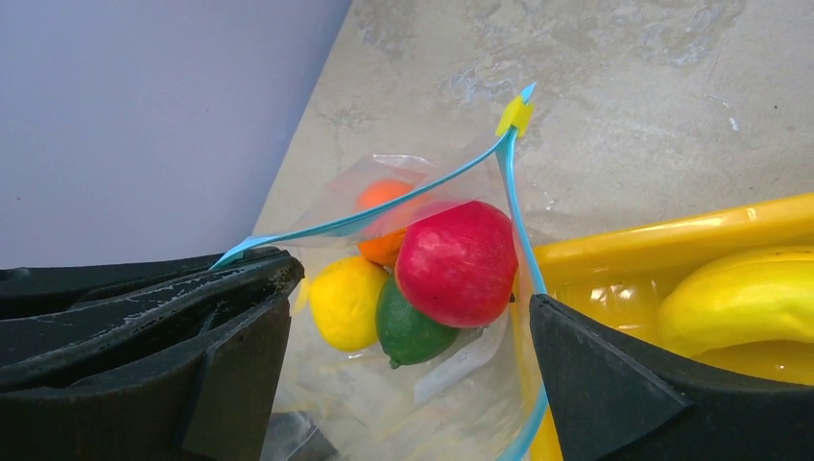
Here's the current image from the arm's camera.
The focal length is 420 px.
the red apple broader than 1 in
Yes
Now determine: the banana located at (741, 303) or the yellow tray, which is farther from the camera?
yellow tray
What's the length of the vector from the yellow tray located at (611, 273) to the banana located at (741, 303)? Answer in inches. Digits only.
3.2
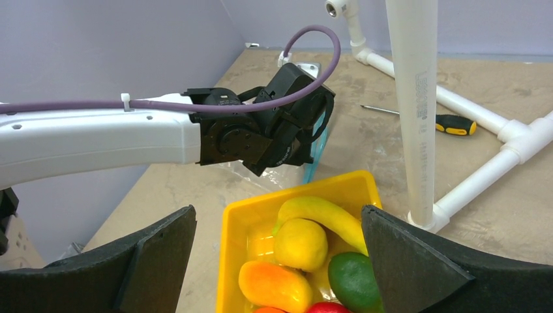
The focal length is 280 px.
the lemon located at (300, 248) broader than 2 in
Yes
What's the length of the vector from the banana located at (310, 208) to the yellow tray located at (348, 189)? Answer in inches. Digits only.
2.8
